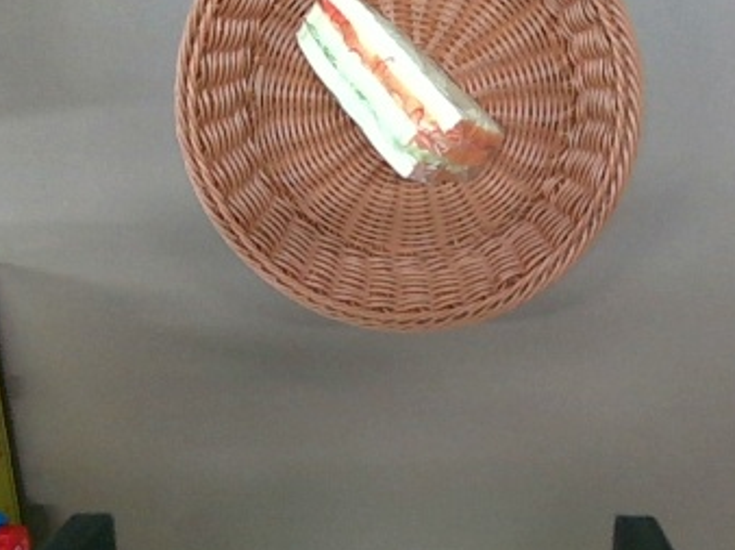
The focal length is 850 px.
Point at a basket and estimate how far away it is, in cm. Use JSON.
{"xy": [255, 192], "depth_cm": 57.6}
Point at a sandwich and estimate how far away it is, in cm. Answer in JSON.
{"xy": [392, 85], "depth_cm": 47.8}
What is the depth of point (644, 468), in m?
0.664
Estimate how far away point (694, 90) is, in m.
0.579
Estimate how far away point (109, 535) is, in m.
0.150
